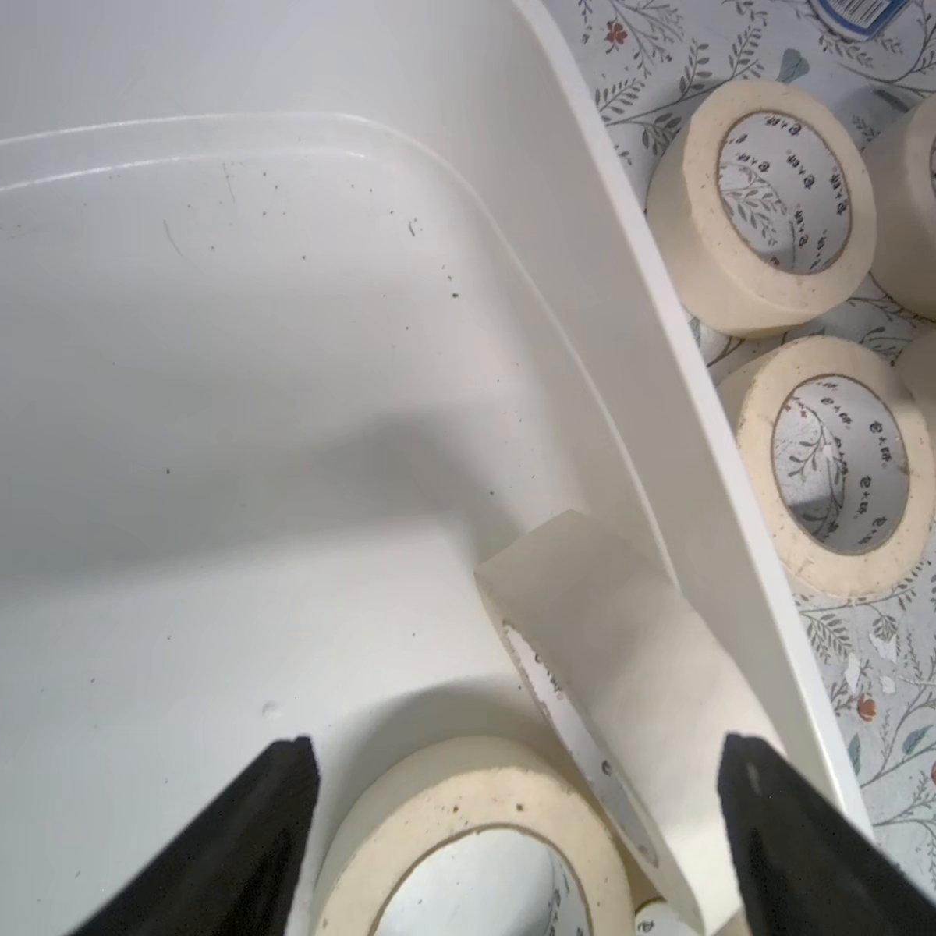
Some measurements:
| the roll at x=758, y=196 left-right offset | right: 140 millimetres |
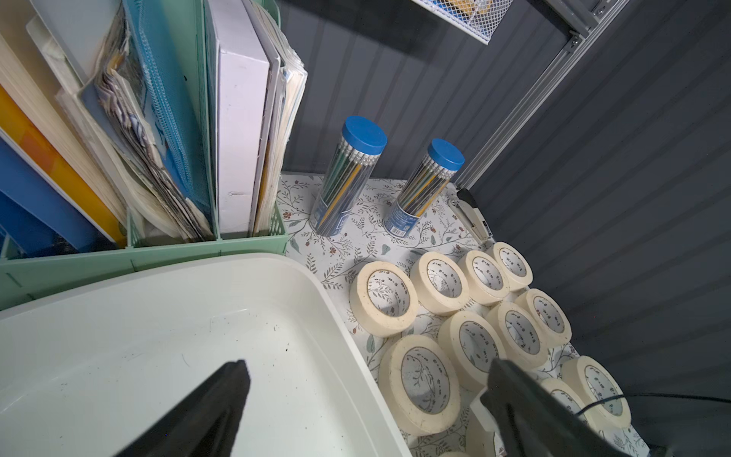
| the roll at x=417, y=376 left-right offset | right: 77 millimetres |
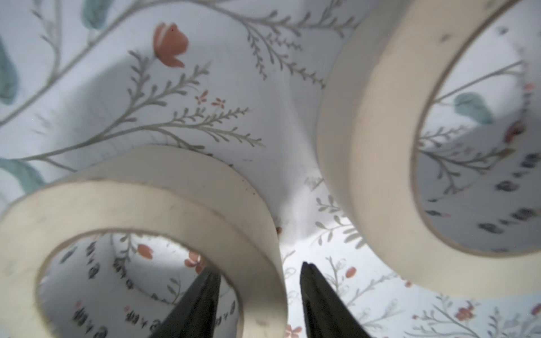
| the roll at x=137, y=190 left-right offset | left: 40 millimetres |
